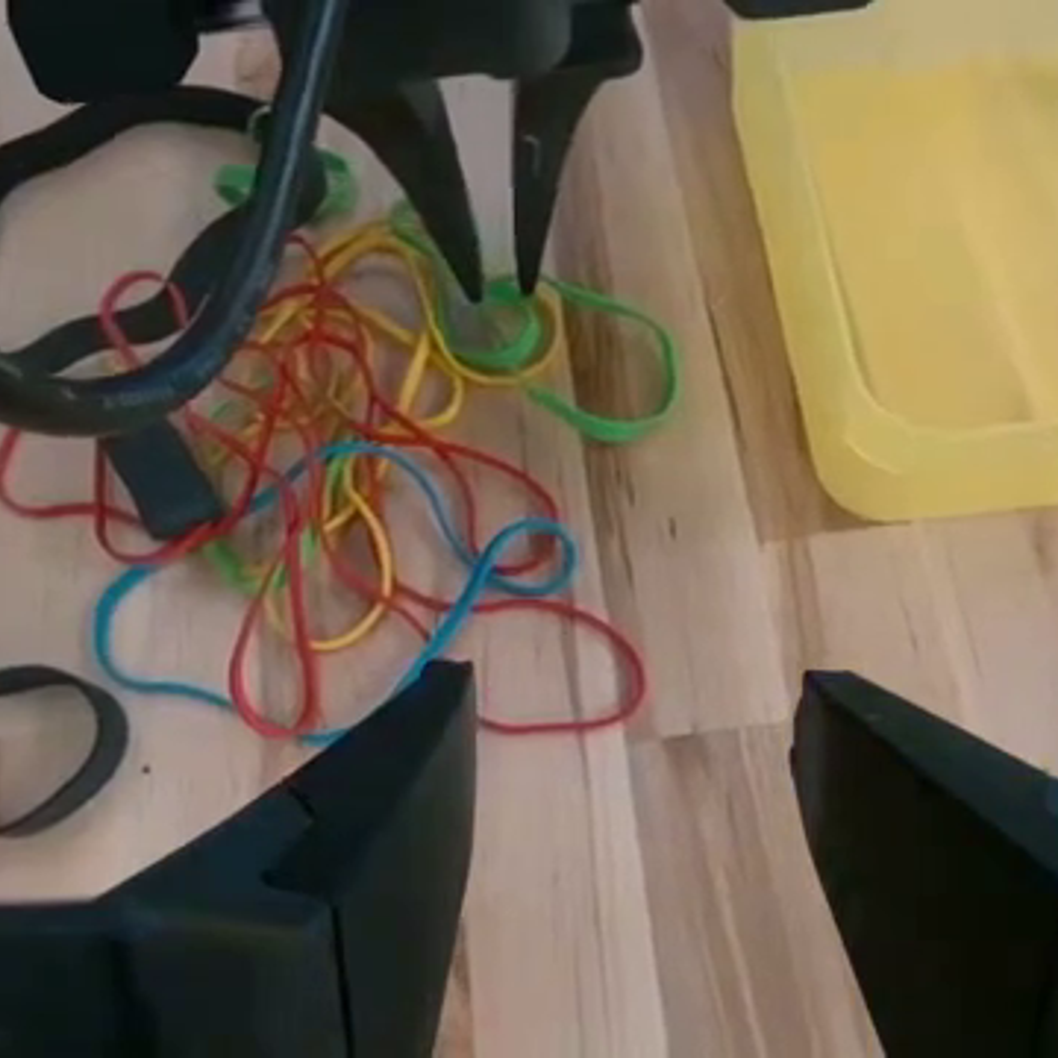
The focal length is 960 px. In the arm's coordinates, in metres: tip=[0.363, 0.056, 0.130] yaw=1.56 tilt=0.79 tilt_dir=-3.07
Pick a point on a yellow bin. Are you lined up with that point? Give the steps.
Yellow bin: at (1009, 265)
Spot straight below the gripper: (648, 838)
Gap right in the image ≈ 0.117 m
Gap up in the image ≈ 0.168 m
Image right, in the arm's axes = (cos(yaw), sin(yaw)) = (cos(1.56), sin(1.56)) = (0.011, 1.000)
Image up, in the arm's axes = (-sin(yaw), cos(yaw)) = (-1.000, 0.011)
Move = gap right * image right + gap up * image up = 0.117 * (0.011, 1.000) + 0.168 * (-1.000, 0.011) = (-0.167, 0.119) m
New position = tip + move = (0.363, 0.056) + (-0.167, 0.119) = (0.196, 0.175) m
Length of the move = sqrt((-0.167)^2 + 0.119^2) = 0.205 m
Lined up (within 0.02 m)? 0.205 >= 0.02, so no
